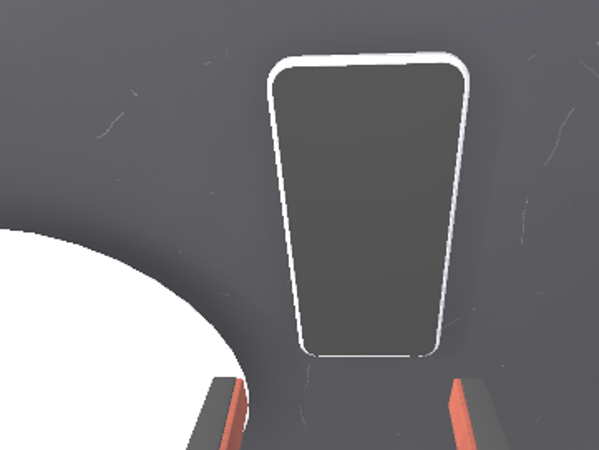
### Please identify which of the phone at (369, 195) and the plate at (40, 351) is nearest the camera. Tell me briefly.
That's the phone.

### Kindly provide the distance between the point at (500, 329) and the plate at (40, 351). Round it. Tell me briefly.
That's roughly 10 inches.

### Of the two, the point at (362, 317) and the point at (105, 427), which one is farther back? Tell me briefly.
The point at (105, 427) is further away.

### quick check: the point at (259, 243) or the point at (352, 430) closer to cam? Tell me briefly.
The point at (259, 243) is in front.

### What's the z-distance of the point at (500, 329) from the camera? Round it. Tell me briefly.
I'd say 9 inches.

